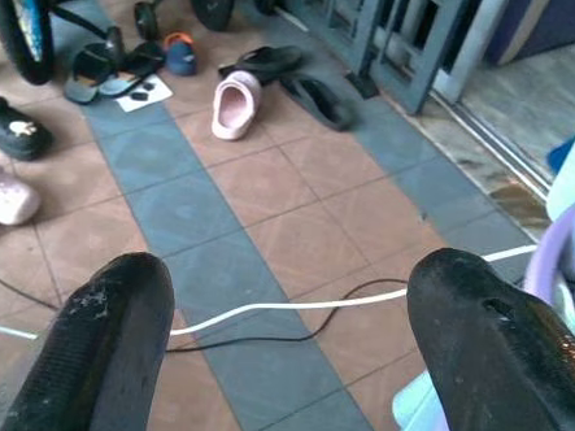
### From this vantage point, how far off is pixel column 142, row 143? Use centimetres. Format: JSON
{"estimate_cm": 114.3}

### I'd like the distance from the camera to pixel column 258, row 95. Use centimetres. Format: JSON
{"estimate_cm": 120.8}

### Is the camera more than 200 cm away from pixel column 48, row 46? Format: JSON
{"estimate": false}

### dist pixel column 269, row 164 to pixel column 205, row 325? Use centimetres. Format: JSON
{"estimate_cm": 40.1}

